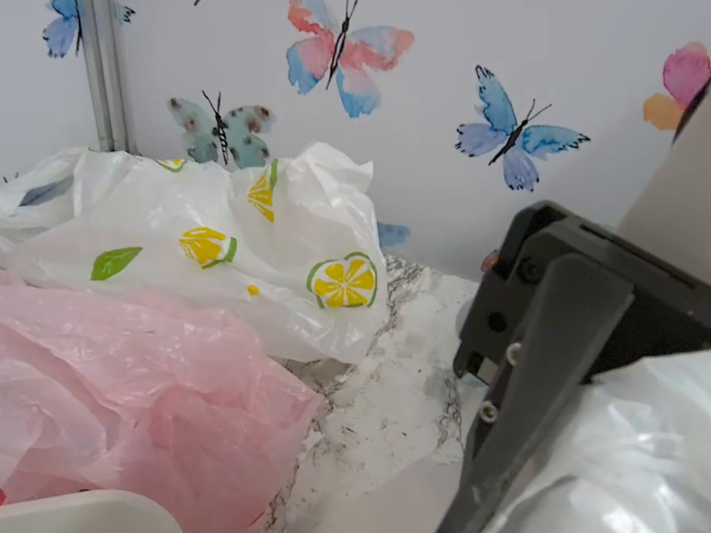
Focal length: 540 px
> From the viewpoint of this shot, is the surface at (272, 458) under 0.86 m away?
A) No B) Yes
B
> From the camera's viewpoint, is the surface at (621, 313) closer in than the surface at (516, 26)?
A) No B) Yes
B
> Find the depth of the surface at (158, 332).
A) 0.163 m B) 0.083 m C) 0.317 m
C
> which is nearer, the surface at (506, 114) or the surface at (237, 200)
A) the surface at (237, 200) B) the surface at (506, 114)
A
